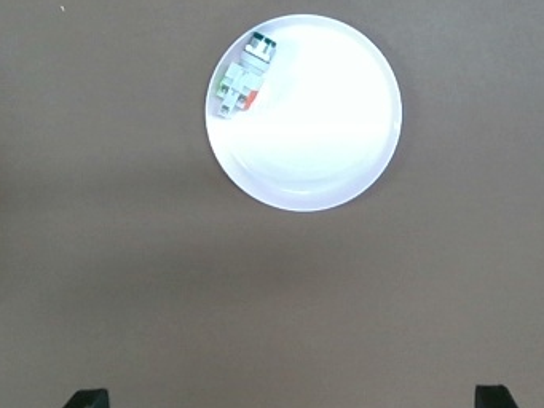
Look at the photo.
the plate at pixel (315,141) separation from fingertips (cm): 44.1
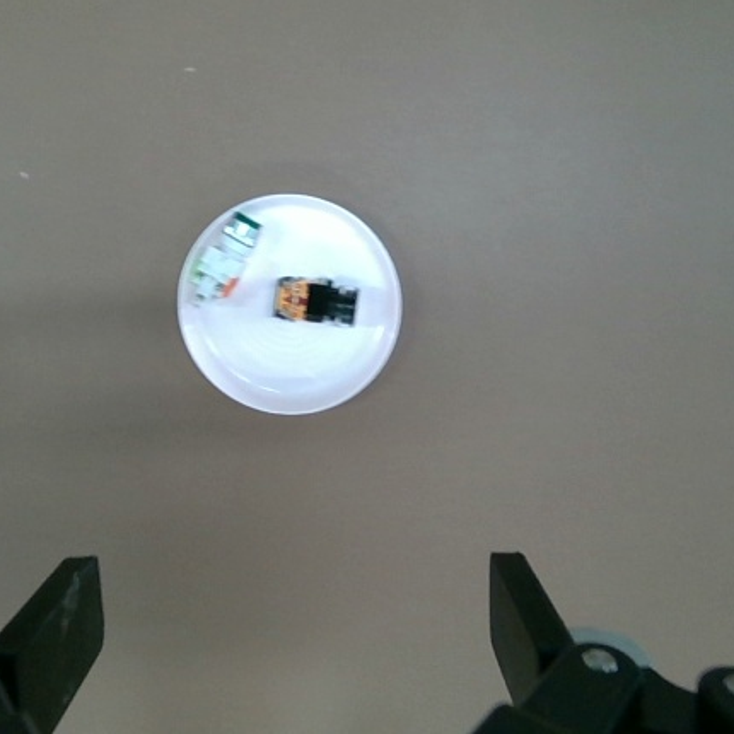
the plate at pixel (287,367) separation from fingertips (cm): 41.0
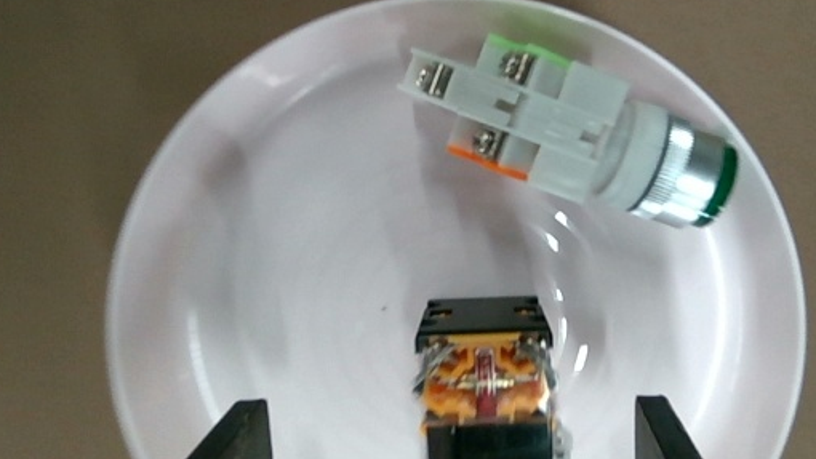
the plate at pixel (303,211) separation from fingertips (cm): 6.8
